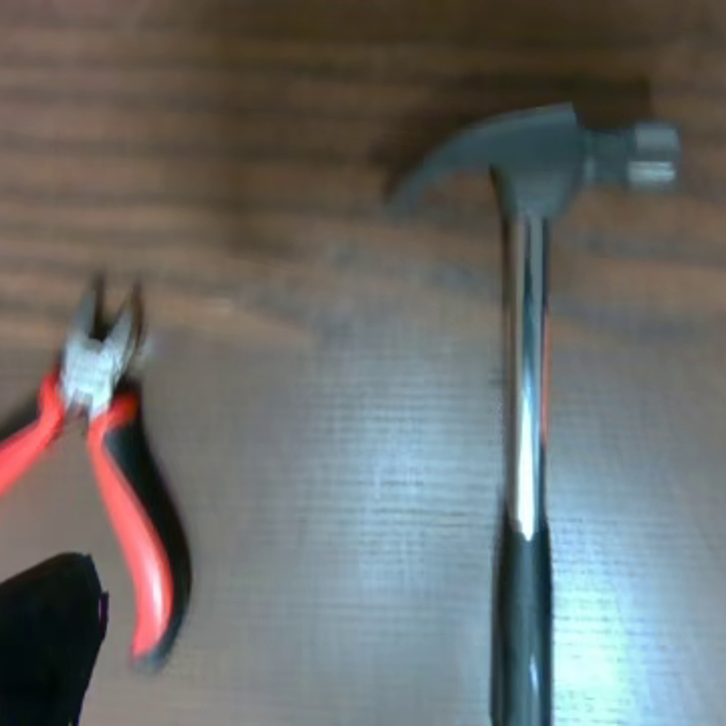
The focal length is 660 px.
If the two vertical halves of the frame changed places, would the black grip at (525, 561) be found to the right of the centre line?
A: no
B: yes
Answer: A
After a horizontal flip of this frame, like a selfie preview, where would the black grip appear: left or right?
A: right
B: left
Answer: B
